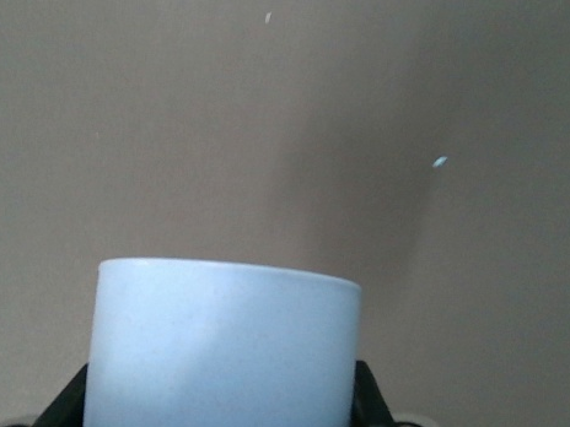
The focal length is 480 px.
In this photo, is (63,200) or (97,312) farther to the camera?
(63,200)

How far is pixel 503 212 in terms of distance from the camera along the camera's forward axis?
0.341m

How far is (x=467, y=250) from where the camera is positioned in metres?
0.340

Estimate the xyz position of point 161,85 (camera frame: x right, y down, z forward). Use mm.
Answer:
(-85, -88, 320)

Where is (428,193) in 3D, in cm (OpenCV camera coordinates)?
(9.8, -1.4, 33.6)

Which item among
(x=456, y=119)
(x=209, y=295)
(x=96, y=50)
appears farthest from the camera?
(x=456, y=119)

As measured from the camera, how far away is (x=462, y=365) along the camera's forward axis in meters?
0.342

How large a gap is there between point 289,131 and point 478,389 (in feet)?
0.737

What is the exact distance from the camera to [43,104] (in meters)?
0.314

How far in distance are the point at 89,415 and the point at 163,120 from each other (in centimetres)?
23.9

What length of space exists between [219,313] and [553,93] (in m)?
0.327

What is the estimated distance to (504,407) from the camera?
1.133ft

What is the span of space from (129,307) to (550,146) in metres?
0.327

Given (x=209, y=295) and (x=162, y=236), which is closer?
(x=209, y=295)

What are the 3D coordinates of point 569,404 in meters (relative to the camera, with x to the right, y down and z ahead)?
(0.200, 0.135, 0.348)

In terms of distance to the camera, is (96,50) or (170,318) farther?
(96,50)

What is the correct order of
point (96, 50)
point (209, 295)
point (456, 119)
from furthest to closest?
point (456, 119)
point (96, 50)
point (209, 295)

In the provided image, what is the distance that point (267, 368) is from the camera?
103 mm

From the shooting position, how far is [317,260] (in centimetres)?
33.2

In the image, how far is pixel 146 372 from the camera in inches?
4.05

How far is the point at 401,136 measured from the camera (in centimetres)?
33.4

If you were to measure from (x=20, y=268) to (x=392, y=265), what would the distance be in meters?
0.259

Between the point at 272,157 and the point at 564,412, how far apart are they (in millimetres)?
274
